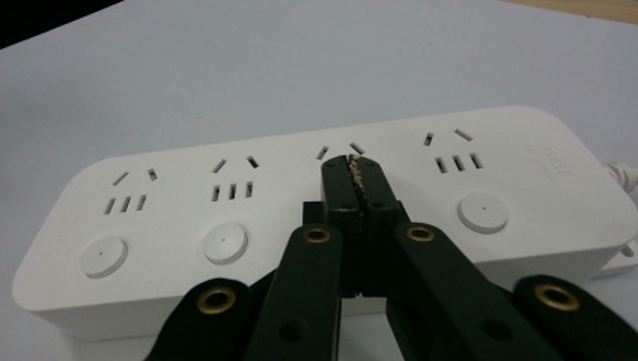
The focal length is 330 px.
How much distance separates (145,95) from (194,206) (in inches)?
6.47

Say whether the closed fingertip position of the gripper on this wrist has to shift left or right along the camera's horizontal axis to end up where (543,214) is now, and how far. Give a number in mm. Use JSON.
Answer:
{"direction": "right", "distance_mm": 62}

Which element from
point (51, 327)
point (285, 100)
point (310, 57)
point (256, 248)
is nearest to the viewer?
point (256, 248)

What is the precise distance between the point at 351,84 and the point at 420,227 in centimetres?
16.6

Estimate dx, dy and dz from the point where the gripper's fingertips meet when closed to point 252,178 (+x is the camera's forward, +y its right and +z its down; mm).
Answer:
(14, -35, -7)

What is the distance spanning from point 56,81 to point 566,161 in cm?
34.8

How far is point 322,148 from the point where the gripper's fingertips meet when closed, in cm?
3.0

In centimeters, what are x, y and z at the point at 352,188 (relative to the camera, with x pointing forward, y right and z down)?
(8.8, 0.9, 0.2)

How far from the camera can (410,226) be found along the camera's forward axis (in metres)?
0.07

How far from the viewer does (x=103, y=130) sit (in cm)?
21.8

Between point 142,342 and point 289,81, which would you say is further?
point 289,81

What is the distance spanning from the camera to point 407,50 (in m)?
0.24

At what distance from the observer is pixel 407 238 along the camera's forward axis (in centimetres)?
7.1

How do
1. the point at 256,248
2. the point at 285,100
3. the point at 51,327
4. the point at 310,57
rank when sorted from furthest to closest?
the point at 310,57 > the point at 285,100 > the point at 51,327 > the point at 256,248

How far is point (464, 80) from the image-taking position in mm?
212

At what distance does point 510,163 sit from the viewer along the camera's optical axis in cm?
11.8

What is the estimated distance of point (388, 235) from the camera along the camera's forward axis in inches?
3.05

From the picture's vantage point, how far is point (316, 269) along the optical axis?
0.06m

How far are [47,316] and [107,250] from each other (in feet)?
0.08

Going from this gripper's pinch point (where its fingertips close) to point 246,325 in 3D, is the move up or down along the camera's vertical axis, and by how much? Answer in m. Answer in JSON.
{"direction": "down", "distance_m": 0.018}

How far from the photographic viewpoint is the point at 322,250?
0.07m

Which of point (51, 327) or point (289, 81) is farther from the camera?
point (289, 81)

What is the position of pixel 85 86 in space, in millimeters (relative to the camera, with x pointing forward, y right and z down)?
(259, -186, -75)

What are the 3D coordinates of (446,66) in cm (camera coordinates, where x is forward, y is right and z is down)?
(22.4, 8.8, -7.8)

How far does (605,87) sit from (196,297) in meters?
0.25

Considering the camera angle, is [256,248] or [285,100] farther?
[285,100]

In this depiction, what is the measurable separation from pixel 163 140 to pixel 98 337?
0.12 metres
